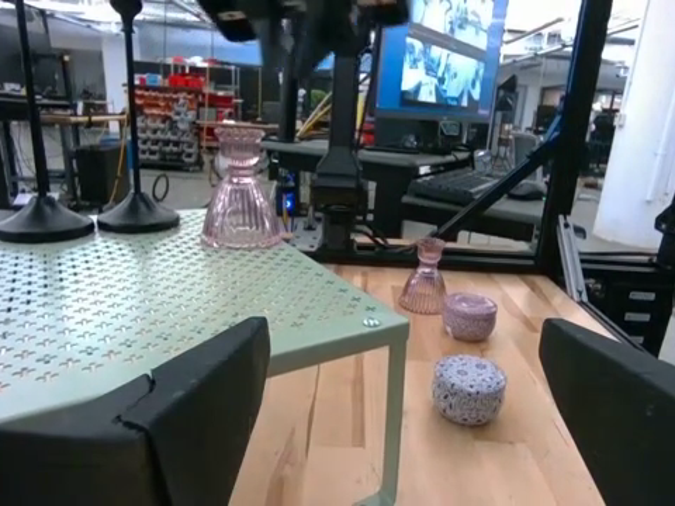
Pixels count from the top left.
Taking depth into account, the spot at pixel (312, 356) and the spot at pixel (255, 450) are 17.6 centimeters apart.
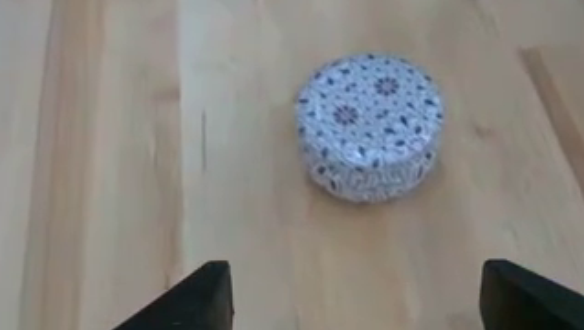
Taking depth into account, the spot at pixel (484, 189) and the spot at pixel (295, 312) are 10.1 centimeters apart.
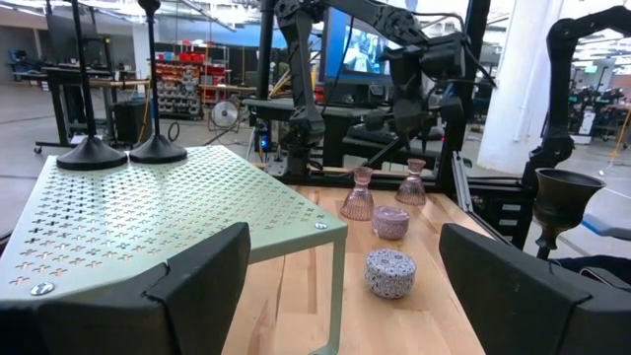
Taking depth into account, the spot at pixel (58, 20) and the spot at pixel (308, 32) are 367.4 centimeters apart.
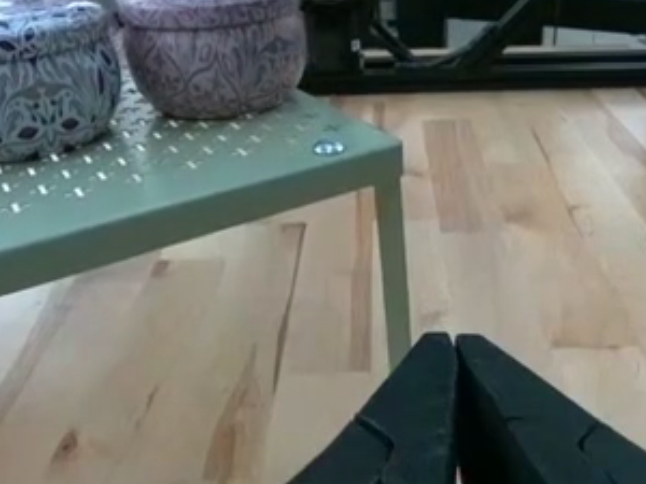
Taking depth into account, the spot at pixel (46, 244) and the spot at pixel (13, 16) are 7.8 centimeters apart.
